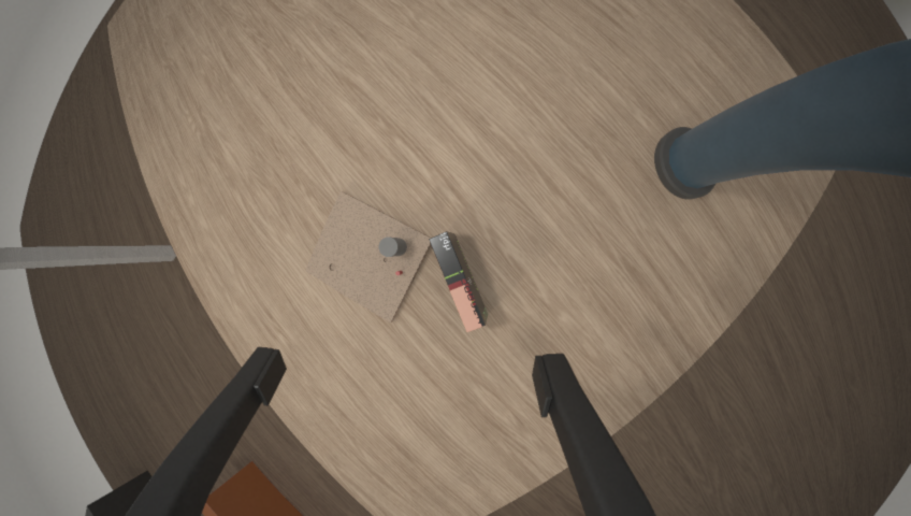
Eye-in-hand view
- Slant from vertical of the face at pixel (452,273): 90°
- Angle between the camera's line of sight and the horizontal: 82°
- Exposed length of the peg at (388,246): 37 mm
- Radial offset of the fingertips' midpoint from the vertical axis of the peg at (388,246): 95 mm
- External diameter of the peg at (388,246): 21 mm
